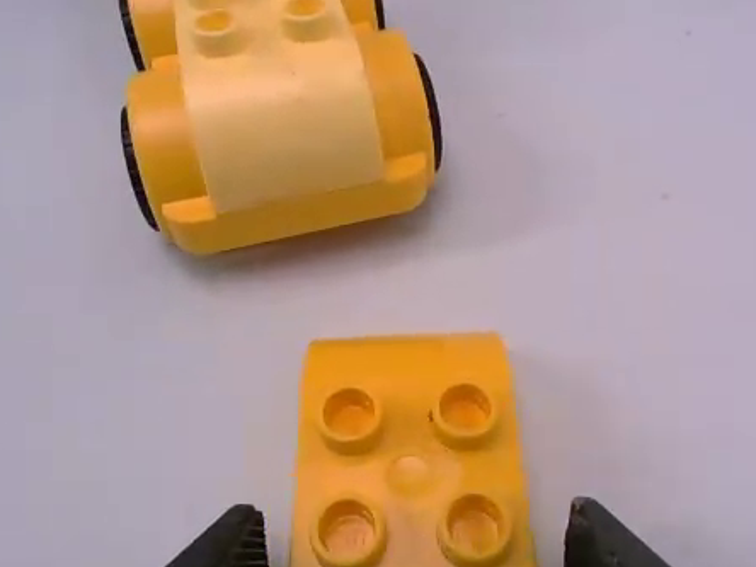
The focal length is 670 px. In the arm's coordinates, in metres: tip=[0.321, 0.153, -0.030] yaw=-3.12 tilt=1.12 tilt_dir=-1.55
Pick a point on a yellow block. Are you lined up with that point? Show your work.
Yellow block: at (412, 557)
Spot straight below the gripper: (413, 538)
Error right in the image: about 0.000 m
Error up in the image: about -0.005 m
Image right, in the arm's axes = (cos(yaw), sin(yaw)) = (cos(-3.12), sin(-3.12)) = (-1.000, -0.022)
Image up, in the arm's axes = (-sin(yaw), cos(yaw)) = (0.022, -1.000)
Move = error right * image right + error up * image up = 0.000 * (-1.000, -0.022) + (-0.005) * (0.022, -1.000) = (0.000, 0.005) m
Target = tip + move = (0.321, 0.153) + (0.000, 0.005) = (0.321, 0.158) m
Distance to move = sqrt(0.000^2 + 0.005^2) = 0.005 m
Lined up (within 0.02 m)? 0.005 < 0.02, so yes
